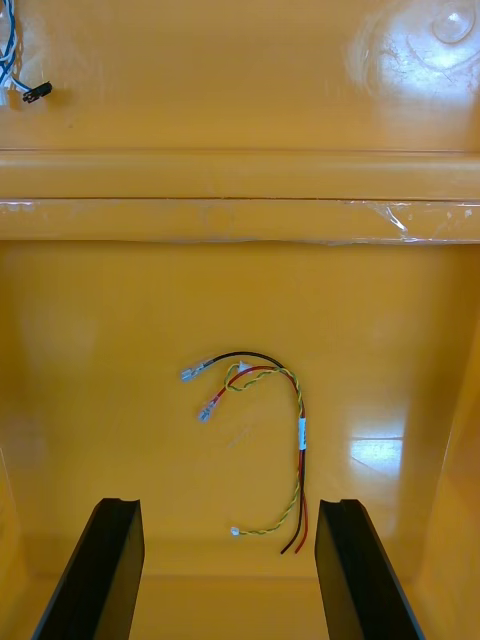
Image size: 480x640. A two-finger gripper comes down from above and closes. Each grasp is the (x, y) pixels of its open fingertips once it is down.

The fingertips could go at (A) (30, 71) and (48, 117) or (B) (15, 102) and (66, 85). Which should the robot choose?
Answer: A

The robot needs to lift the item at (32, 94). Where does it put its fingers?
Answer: [[24, 66], [52, 123]]

